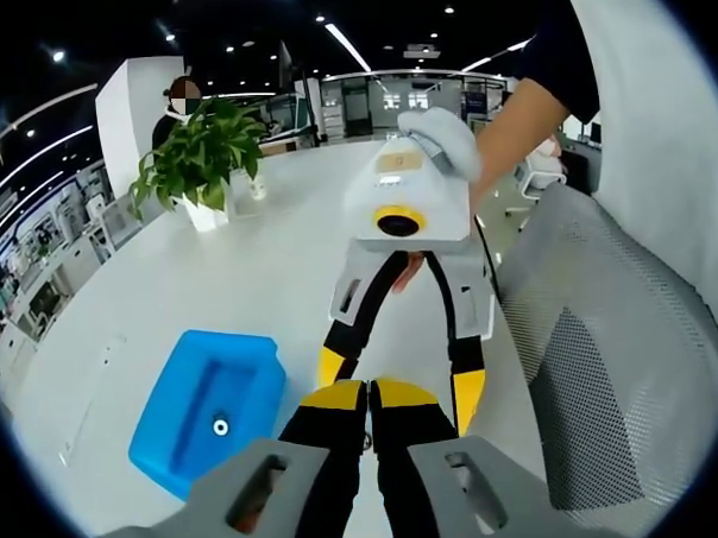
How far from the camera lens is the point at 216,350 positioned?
0.750 ft

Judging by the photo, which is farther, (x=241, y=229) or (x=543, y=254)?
(x=241, y=229)

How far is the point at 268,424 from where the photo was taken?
176 millimetres

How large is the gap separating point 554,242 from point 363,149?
4.161ft

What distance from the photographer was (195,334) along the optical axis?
220 mm

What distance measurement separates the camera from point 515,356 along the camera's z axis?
20.8 cm

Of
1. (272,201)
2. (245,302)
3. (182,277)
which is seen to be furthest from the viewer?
(272,201)

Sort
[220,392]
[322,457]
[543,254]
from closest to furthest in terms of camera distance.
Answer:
[322,457], [220,392], [543,254]

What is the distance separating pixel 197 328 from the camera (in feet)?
0.974

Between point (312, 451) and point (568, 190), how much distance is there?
31.1 cm

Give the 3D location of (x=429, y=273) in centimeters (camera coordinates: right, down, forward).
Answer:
(9.8, 0.7, 33.9)

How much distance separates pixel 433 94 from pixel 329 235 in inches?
239.76

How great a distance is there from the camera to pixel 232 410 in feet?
0.644

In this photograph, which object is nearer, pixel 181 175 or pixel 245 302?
pixel 245 302

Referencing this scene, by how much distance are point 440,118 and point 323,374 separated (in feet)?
0.597

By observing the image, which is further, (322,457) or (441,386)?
(441,386)

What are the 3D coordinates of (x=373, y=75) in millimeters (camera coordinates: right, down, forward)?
(305, -4457, 4508)

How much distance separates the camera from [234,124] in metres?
0.462

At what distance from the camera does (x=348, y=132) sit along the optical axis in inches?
212.47

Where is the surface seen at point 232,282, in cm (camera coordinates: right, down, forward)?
(-21.0, 2.2, 37.8)

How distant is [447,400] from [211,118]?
704mm

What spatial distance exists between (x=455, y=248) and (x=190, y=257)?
0.551 metres

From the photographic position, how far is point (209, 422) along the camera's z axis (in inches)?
7.19
